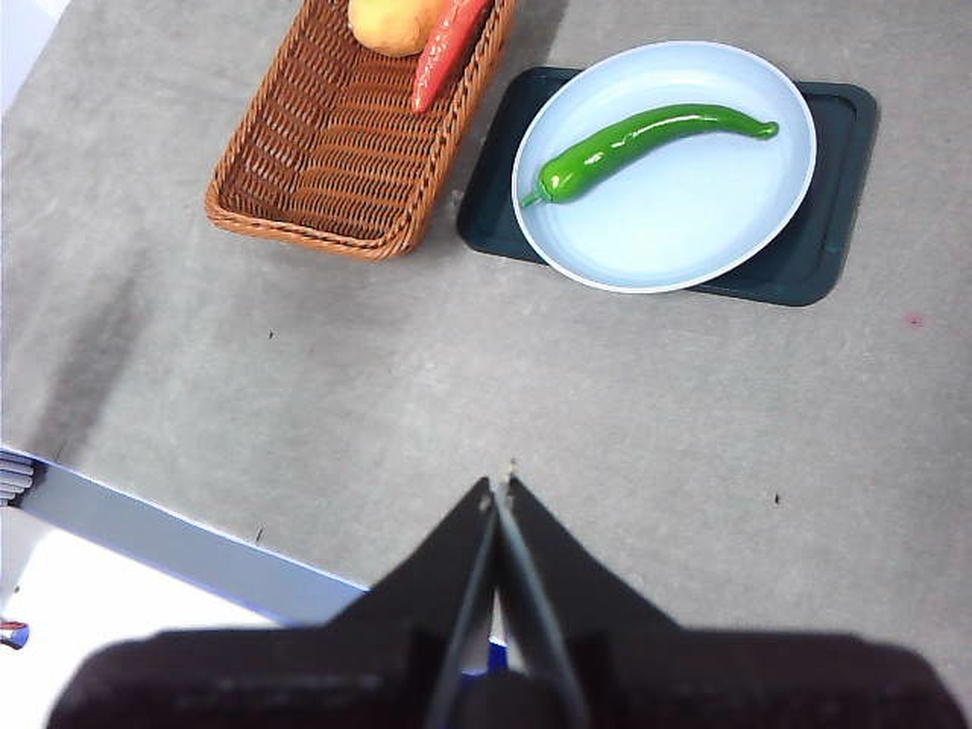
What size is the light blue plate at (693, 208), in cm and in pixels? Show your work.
Physical size ≈ 19.5 cm
Edges: (525, 236), (802, 97)
Size in the image = √((802 - 525)² + (236 - 97)²) = 310 px
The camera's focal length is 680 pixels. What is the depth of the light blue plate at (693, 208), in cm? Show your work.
Distance = focal length · physical size / size in the image = 680 · 19.5 / 310 = 42.8 cm
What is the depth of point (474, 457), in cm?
45.9
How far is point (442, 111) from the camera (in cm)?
54.3
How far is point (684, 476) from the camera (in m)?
0.412
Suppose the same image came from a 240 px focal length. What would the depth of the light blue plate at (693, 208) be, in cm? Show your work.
Distance = focal length · physical size / size in the image = 240 · 19.5 / 310 = 15.1 cm
